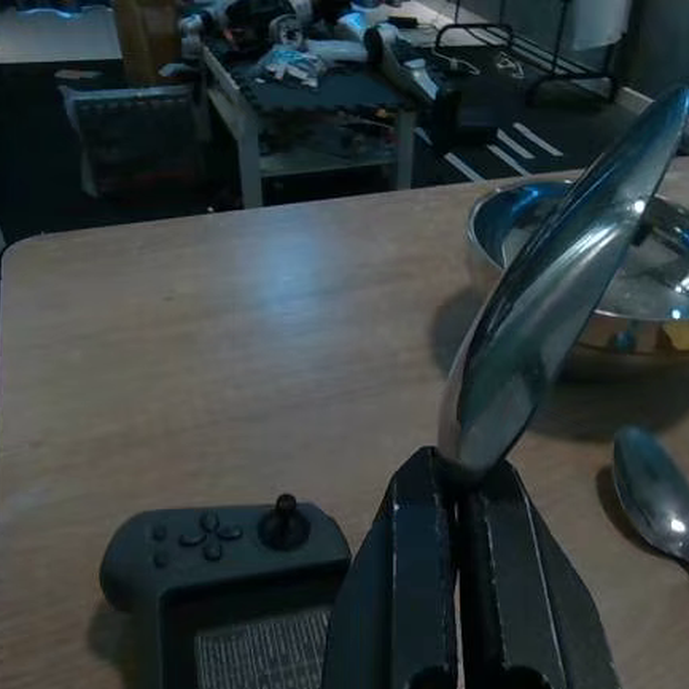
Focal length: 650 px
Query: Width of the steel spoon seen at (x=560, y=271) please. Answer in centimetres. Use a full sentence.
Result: To fit around the steel spoon seen at (x=560, y=271), the fingers should spread 1.2 centimetres.
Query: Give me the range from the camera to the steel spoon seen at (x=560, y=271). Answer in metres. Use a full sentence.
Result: The steel spoon seen at (x=560, y=271) appears at a camera distance of 0.080 metres.
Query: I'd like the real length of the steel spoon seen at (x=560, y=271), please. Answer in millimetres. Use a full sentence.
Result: The maximum extent of the steel spoon seen at (x=560, y=271) is roughly 62 millimetres.
